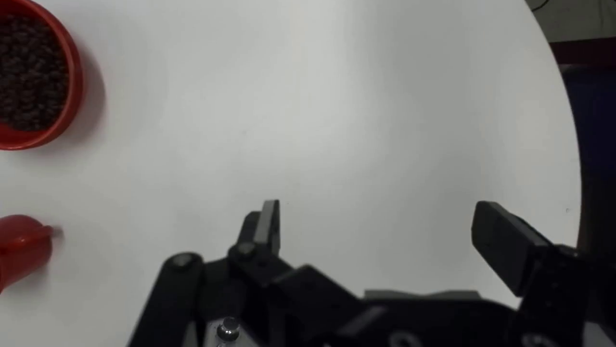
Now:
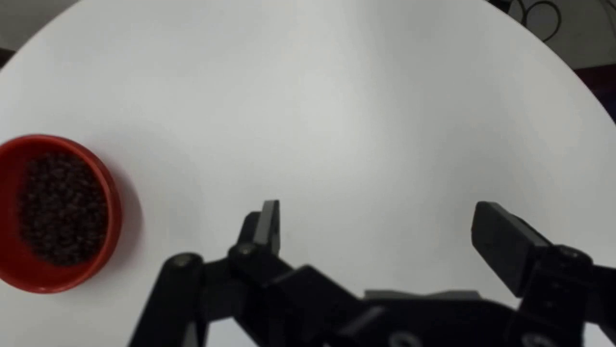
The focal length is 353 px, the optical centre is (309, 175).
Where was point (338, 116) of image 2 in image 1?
[306, 22]
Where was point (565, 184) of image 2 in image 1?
[503, 115]
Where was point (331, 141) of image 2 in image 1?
[297, 46]
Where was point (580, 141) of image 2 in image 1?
[523, 77]
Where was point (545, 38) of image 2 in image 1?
[535, 7]
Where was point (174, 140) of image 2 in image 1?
[143, 23]
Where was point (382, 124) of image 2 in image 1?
[347, 35]
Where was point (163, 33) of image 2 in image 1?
out of view
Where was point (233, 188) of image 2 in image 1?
[197, 79]
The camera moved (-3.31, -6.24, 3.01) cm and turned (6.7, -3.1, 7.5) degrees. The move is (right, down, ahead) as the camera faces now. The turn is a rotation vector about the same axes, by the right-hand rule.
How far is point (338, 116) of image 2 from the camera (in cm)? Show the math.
In image 1: (306, 22)
Lens distortion: small
With the camera's turn undone = (306, 22) rotated by (-6.7, 3.1, -7.5) degrees = (308, 69)
Parallax in y = 69 - 116 = -47 px
Pixels from centre = 69 - 175 = -106 px
Depth = (focal length * move down - pixels from centre * move ahead) / parallax = (353 * (-6.24) - (-106) * 3.01) / (-47) = (-2202.72 - (-319.06)) / (-47) = -1883.66 / (-47) = 40.1 cm
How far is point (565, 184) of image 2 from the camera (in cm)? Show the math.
In image 1: (503, 115)
Lens distortion: small
With the camera's turn undone = (503, 115) rotated by (-6.7, 3.1, -7.5) degrees = (518, 129)
Parallax in y = 129 - 184 = -55 px
Pixels from centre = 129 - 175 = -46 px
Depth = (focal length * move down - pixels from centre * move ahead) / parallax = (353 * (-6.24) - (-46) * 3.01) / (-55) = (-2202.72 - (-138.46)) / (-55) = -2064.26 / (-55) = 37.5 cm
